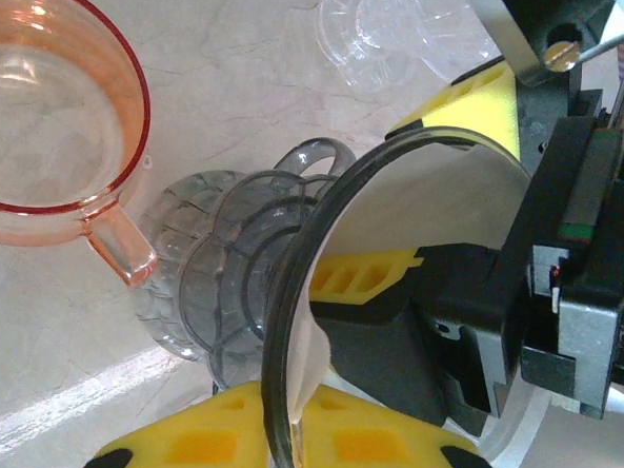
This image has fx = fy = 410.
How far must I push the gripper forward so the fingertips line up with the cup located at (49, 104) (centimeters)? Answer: 15 centimeters
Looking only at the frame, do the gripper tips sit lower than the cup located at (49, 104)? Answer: yes
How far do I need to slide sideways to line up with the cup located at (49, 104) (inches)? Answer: 5 inches left
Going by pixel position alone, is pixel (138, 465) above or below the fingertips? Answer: below
